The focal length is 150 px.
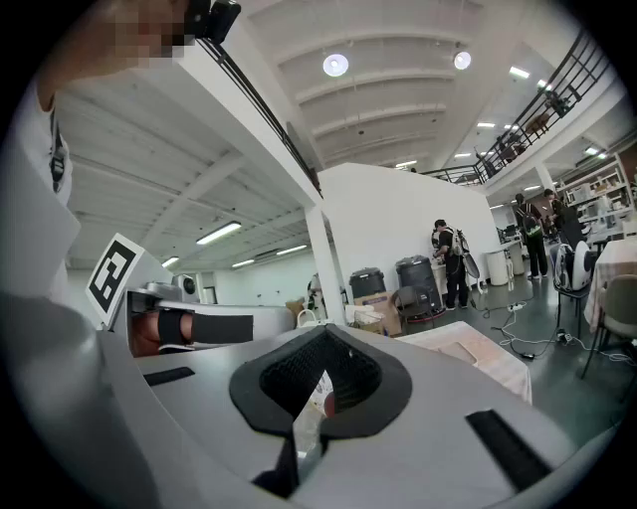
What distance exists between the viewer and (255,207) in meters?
2.47

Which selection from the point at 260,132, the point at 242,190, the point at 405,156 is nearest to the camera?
the point at 260,132

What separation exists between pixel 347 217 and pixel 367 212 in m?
0.44

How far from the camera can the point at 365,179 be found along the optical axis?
10.233 feet

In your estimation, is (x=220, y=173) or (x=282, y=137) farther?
(x=282, y=137)

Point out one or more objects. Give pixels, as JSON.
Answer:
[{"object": "table", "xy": [468, 350]}]

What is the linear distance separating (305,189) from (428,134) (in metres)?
7.07

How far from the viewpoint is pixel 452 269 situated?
1982mm

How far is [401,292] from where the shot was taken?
79.50 inches

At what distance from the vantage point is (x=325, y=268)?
2.30 m

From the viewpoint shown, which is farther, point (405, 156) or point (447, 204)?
point (405, 156)

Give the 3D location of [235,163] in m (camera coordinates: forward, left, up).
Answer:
(1.205, 0.853, 0.869)

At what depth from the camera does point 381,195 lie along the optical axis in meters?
3.01

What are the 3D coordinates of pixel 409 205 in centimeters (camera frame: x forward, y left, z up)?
(285.1, -182.0, 101.4)

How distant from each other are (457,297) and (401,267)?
1484 mm

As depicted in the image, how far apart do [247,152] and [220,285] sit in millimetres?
6290

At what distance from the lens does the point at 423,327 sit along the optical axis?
6.026ft

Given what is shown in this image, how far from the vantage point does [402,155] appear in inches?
246.41
